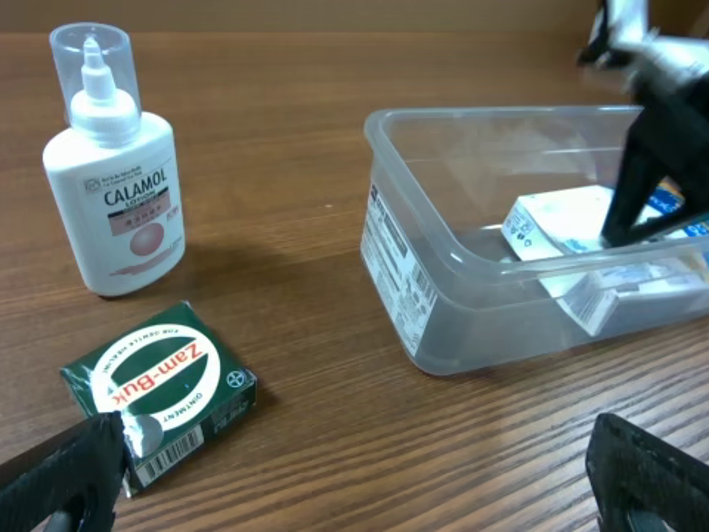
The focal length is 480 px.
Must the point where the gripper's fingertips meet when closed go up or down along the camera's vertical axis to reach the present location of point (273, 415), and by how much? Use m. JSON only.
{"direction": "down", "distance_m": 0.040}

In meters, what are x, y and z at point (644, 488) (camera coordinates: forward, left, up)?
(0.076, -0.047, -0.036)

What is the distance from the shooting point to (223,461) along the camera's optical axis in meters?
0.219

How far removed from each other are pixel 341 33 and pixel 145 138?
466mm

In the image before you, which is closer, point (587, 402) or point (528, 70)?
point (587, 402)

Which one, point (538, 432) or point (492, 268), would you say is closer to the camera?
point (492, 268)

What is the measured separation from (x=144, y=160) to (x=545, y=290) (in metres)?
0.202

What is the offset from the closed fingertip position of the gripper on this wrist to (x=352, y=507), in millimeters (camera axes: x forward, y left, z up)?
(118, 1, -74)

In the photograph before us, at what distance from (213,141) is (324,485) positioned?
0.965 feet

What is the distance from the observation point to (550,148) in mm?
330

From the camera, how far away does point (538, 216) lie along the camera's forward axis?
1.069 feet

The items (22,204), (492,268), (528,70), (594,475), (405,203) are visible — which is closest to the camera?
(594,475)

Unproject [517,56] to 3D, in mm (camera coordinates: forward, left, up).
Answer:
(658, -226, 289)

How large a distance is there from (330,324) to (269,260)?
0.063 m

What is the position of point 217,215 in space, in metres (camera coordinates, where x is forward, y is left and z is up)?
(0.337, 0.096, 0.036)

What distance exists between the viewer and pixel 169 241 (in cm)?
27.6

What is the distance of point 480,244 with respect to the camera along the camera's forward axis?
35.4 centimetres

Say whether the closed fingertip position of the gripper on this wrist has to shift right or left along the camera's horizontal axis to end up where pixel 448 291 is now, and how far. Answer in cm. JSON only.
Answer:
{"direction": "right", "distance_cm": 4.2}

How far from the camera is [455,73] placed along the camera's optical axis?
0.583 meters

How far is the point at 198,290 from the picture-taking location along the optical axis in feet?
0.941

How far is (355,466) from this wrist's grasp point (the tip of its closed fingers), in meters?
0.145

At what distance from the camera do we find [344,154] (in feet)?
1.370

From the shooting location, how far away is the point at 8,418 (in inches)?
8.60

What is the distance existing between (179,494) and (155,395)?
0.143 ft

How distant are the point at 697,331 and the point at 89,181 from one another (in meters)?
0.384

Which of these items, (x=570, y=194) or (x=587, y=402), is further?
(x=570, y=194)

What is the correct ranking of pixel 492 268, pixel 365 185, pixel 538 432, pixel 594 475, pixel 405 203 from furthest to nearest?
pixel 365 185, pixel 538 432, pixel 405 203, pixel 492 268, pixel 594 475
